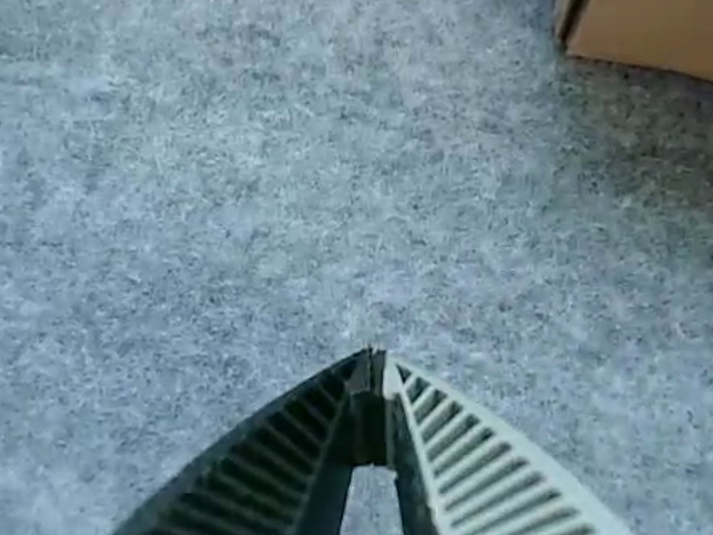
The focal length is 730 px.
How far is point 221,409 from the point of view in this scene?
5.91 inches

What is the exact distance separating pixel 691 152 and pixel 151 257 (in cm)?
11.9

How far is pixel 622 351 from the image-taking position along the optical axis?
0.15 meters

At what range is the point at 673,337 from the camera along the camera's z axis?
150 millimetres

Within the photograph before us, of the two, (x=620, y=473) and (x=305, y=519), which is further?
(x=620, y=473)

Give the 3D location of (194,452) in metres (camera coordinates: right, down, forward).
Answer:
(-0.032, 0.037, 0.149)

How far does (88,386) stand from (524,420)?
89 mm

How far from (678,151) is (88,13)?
13.4cm

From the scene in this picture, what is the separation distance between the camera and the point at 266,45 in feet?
0.53

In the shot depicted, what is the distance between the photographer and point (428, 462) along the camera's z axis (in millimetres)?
97

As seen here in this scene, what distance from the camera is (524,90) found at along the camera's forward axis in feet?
0.52

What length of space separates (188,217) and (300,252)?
2.5 centimetres

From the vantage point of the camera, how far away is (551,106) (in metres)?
0.16

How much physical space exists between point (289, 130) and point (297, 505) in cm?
8.9

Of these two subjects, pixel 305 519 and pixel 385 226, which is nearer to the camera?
pixel 305 519

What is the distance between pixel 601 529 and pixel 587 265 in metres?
0.08

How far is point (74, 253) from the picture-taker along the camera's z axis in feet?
0.51

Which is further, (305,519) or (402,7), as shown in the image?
(402,7)

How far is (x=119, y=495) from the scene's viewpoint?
0.485 ft

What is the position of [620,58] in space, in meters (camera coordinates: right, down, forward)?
(0.058, -0.046, 0.155)

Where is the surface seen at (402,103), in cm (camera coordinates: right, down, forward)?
(1.0, -3.6, 16.0)
